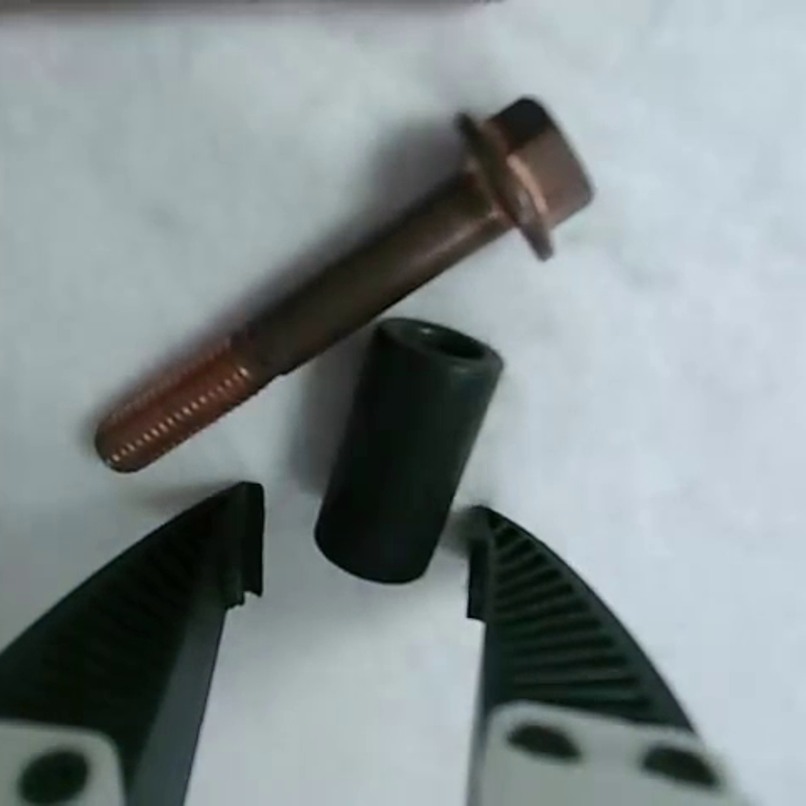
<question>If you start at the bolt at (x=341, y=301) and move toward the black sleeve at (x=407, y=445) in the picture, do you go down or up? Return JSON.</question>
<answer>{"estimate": "down"}</answer>
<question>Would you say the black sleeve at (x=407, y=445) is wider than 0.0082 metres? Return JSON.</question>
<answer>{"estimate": true}</answer>
